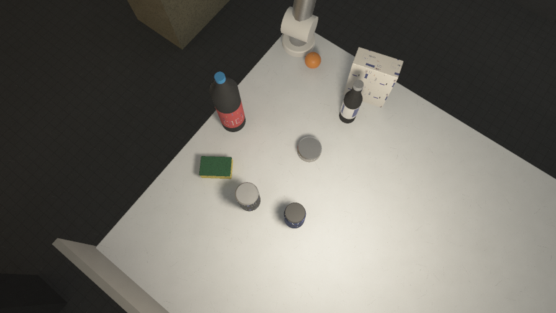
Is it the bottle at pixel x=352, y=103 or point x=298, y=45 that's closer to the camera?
the bottle at pixel x=352, y=103

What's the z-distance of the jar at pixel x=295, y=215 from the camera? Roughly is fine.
1.2 m

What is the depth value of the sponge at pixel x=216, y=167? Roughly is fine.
1.3 m

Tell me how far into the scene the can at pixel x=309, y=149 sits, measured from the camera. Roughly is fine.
1.3 m

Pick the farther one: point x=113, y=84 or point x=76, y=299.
point x=113, y=84

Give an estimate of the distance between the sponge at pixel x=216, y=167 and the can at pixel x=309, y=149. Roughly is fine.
0.3 m

